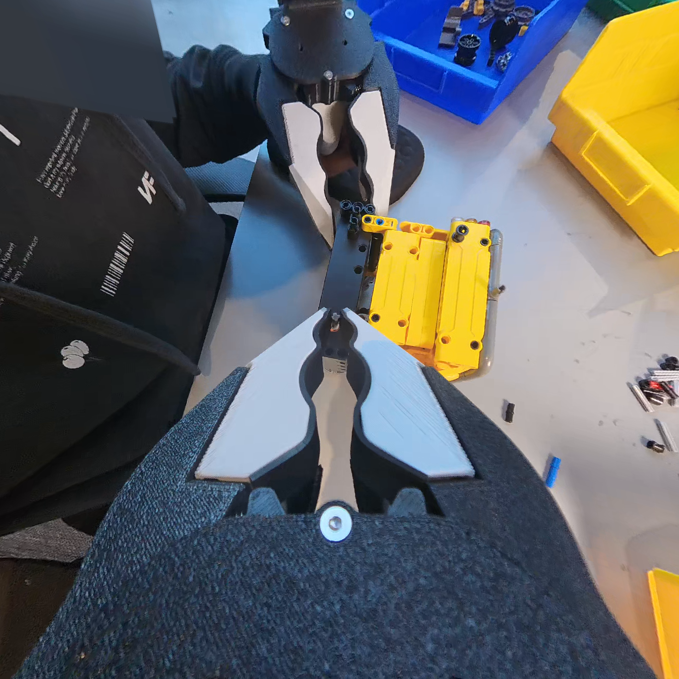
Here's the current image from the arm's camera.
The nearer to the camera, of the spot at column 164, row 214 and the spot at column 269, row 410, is the spot at column 269, row 410.
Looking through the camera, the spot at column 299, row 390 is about 86 mm away.
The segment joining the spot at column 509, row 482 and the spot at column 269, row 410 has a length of 60 mm.
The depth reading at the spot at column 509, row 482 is 62 mm.
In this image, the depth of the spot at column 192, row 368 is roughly 250 mm.
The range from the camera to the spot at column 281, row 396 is 83 mm.
